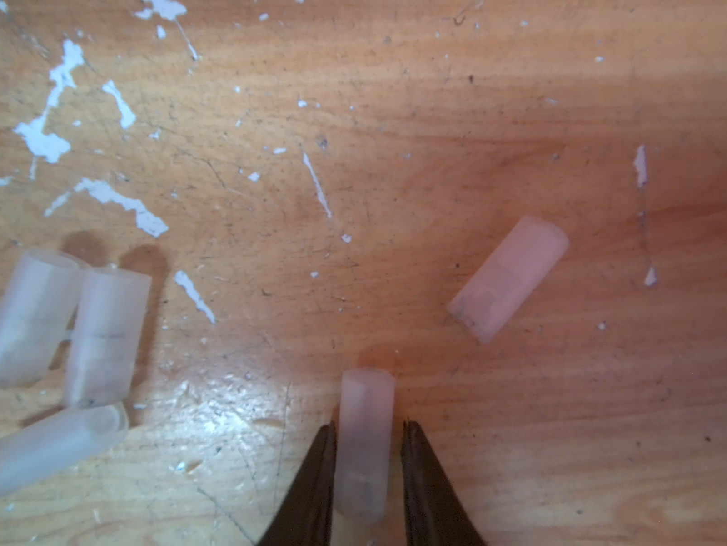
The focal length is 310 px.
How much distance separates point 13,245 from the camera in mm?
100

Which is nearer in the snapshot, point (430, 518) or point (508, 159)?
point (430, 518)

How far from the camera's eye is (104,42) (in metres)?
0.097

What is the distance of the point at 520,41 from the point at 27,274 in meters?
0.160

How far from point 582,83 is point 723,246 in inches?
2.63

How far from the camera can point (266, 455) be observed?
0.329ft

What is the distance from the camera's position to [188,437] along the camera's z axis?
101mm

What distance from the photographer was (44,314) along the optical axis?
0.091 meters

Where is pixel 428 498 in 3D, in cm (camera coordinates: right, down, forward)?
(1.4, 4.5, 6.6)

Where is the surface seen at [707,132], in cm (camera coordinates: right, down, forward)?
(11.1, -4.2, 9.4)

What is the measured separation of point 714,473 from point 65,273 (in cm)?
21.0

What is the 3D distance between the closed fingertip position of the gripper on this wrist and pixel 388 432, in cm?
0.7

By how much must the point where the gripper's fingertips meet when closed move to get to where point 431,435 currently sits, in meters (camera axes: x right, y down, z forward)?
(0.021, 0.001, 0.003)

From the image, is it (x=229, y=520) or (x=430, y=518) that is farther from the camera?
(x=229, y=520)

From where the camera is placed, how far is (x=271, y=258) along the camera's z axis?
0.323ft

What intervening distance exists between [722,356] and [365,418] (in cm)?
11.6

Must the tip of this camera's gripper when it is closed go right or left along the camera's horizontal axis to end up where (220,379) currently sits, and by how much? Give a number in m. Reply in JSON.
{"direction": "left", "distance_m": 0.047}

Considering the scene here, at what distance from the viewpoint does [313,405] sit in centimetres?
10.0

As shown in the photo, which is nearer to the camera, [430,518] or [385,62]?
[430,518]

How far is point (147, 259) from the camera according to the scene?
99mm

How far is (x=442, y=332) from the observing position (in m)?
0.098

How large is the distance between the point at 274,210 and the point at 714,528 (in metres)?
0.171

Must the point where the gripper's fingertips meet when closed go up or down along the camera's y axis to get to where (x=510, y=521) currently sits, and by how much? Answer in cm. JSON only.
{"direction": "down", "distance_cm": 2.7}

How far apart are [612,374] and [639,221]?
0.047 m

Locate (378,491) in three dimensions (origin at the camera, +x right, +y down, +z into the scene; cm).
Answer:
(0.5, 6.4, 9.8)
